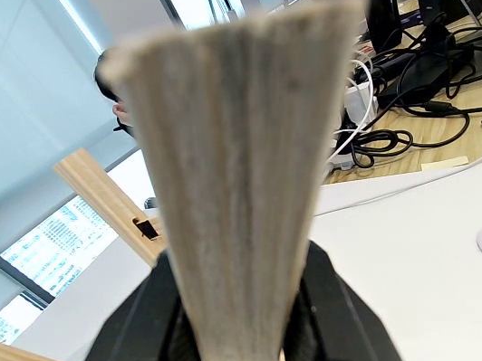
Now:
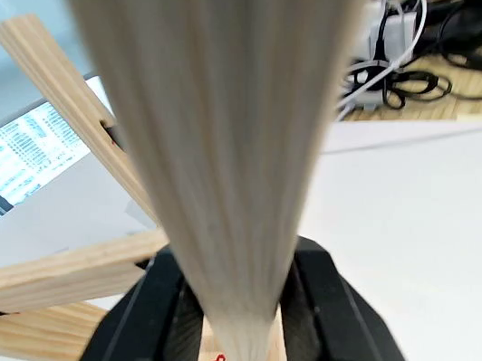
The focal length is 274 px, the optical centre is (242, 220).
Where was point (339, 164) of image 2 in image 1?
[324, 225]
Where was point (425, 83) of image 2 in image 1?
[387, 141]
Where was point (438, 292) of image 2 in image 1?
[416, 342]
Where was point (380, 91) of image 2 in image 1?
[349, 154]
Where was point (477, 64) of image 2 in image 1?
[436, 111]
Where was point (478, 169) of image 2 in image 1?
[442, 217]
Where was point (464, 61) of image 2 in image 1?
[423, 110]
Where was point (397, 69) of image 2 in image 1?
[361, 131]
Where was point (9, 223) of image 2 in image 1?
[52, 316]
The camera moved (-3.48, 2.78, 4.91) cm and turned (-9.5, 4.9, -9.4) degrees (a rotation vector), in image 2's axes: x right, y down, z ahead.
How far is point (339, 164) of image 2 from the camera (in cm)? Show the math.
In image 1: (324, 225)
Lens distortion: small
Without the rotation = (324, 225) rotated by (9.5, -4.9, 9.4) degrees = (301, 191)
Disparity in x = 301 - 339 = -38 px
Pixels from centre = 301 - 242 = 59 px
Depth = (focal length * move right - pixels from centre * move ahead) / disparity = (274 * (-3.48) - 59 * 4.91) / (-38) = (-953.52 - 289.69) / (-38) = -1243.21 / (-38) = 32.7 cm
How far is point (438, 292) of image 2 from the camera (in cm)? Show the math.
In image 1: (416, 342)
Lens distortion: small
Without the rotation = (416, 342) rotated by (9.5, -4.9, 9.4) degrees = (359, 309)
Disparity in x = 359 - 438 = -79 px
Pixels from centre = 359 - 242 = 117 px
Depth = (focal length * move right - pixels from centre * move ahead) / disparity = (274 * (-3.48) - 117 * 4.91) / (-79) = (-953.52 - 574.47) / (-79) = -1527.99 / (-79) = 19.3 cm
